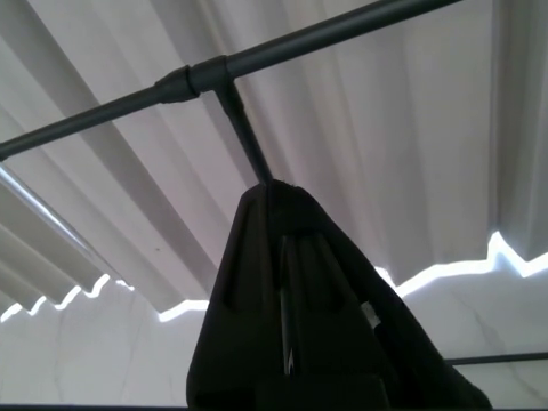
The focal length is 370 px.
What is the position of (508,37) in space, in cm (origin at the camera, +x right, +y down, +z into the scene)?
(48.5, -35.1, 81.6)

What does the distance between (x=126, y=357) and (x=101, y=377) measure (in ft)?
0.413

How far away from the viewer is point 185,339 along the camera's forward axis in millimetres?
1434

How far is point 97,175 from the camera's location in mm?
1037

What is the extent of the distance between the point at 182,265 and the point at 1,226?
748mm

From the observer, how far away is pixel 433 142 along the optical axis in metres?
0.996

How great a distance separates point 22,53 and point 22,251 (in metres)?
1.046

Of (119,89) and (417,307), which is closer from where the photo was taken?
(119,89)

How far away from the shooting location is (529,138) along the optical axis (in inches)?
37.96

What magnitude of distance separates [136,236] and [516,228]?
47.38 inches

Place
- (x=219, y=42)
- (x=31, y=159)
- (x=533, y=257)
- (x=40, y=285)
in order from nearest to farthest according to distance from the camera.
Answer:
(x=219, y=42)
(x=31, y=159)
(x=533, y=257)
(x=40, y=285)

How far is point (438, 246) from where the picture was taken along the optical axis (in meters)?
1.262

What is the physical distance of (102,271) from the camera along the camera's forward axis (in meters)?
1.662

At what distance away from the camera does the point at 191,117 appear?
0.927 metres

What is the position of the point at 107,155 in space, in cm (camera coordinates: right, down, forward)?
(-46.3, -13.9, 99.5)

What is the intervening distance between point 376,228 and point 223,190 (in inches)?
19.71

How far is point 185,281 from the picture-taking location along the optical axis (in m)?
1.431

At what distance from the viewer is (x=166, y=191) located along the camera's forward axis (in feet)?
3.673

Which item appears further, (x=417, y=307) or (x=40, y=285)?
(x=40, y=285)

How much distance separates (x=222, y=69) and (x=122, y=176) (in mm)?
827

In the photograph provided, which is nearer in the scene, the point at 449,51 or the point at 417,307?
the point at 449,51

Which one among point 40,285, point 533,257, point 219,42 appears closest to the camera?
point 219,42

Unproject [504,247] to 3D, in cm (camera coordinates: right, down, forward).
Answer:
(73.5, 13.4, 125.9)
